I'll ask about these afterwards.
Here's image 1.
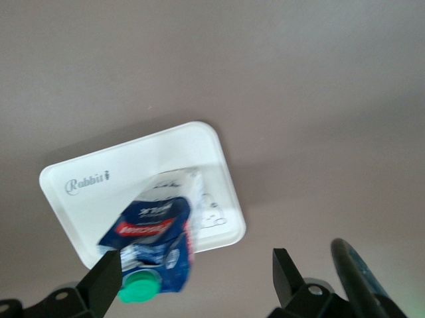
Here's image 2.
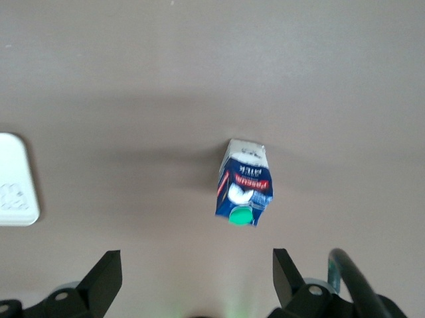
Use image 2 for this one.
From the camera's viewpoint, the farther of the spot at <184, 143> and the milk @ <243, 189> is the spot at <184, 143>.
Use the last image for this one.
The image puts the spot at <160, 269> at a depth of 0.647 meters.
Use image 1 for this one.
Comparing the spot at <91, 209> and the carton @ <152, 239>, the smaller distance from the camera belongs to the carton @ <152, 239>.
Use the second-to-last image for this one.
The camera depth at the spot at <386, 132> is 0.374 meters.
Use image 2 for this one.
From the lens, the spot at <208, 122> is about 0.530 meters away.
